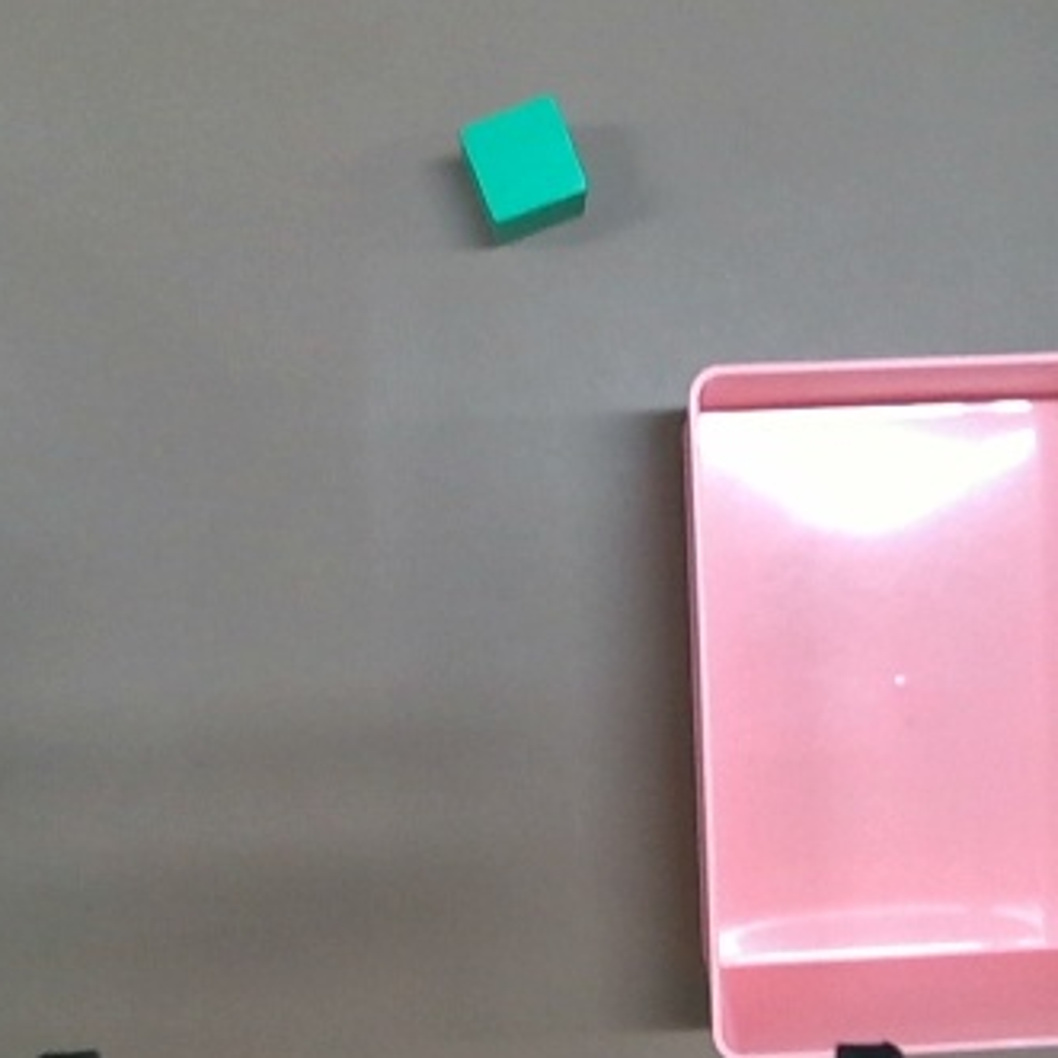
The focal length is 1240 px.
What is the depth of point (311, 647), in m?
0.658
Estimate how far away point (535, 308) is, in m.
0.649
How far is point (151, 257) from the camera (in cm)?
64.2
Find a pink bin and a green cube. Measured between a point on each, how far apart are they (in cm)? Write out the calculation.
Pink bin: at (954, 580), depth ≈ 66.1 cm
Green cube: at (529, 177), depth ≈ 60.4 cm
Difference across the image ≈ 29.9 cm
Depth difference = 66.1 − 60.4 = 5.7 cm
Straight-line distance = √(difference across the image² + depth difference²) = √(29.9² + 5.7²) = 30.4 cm
